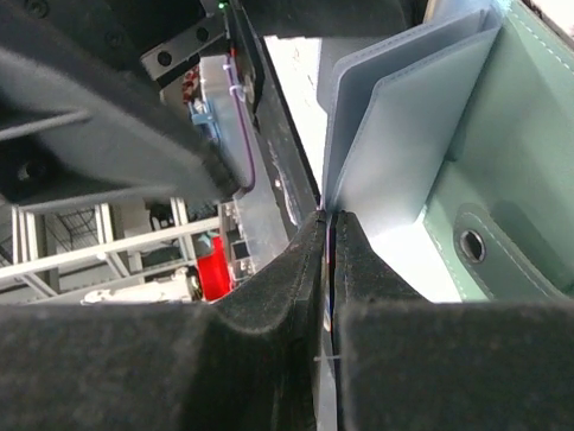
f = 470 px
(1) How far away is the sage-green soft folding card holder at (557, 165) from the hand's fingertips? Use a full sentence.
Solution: The Euclidean distance from the gripper fingertips to the sage-green soft folding card holder at (557, 165) is 68 millimeters.
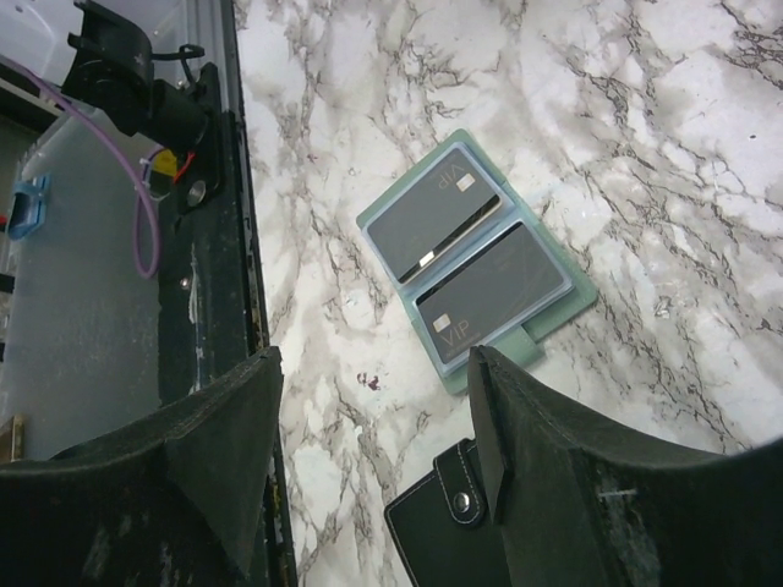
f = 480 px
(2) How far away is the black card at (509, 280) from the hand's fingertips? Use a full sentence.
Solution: The Euclidean distance from the gripper fingertips to the black card at (509, 280) is 154 millimeters.
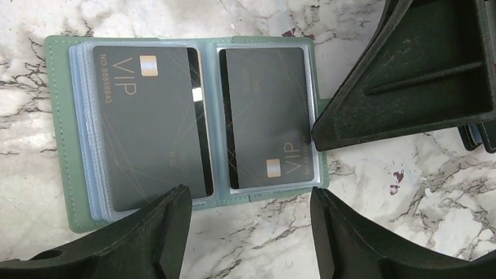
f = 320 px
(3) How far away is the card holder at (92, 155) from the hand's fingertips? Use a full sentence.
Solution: The Euclidean distance from the gripper fingertips to the card holder at (92, 155) is 85 millimeters.
